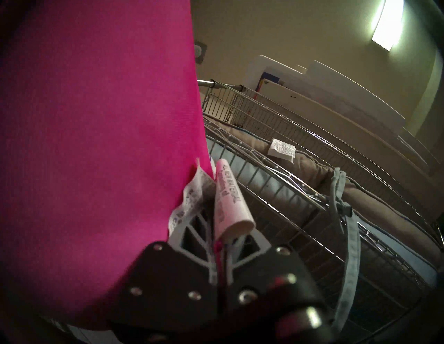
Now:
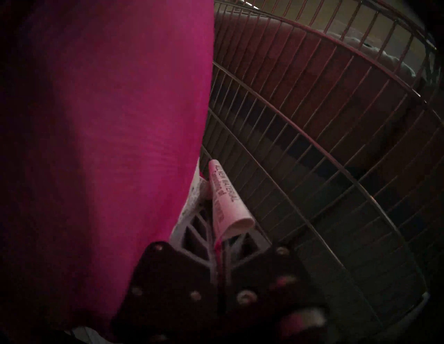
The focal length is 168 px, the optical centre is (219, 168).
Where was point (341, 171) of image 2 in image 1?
hidden
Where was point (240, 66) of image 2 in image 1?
hidden
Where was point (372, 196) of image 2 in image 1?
hidden
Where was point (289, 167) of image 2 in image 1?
hidden
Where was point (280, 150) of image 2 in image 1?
hidden
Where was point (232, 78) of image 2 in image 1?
hidden
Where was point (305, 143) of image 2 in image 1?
hidden
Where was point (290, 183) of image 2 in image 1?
hidden
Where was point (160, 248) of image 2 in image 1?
on the gripper
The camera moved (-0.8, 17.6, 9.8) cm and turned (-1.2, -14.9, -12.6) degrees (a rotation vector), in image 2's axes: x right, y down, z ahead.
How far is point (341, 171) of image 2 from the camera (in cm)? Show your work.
In image 1: hidden, so can't triangulate
Depth by eye: about 15.7 cm
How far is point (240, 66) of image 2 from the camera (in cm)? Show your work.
In image 1: hidden, so can't triangulate
Depth by eye: about 23.9 cm
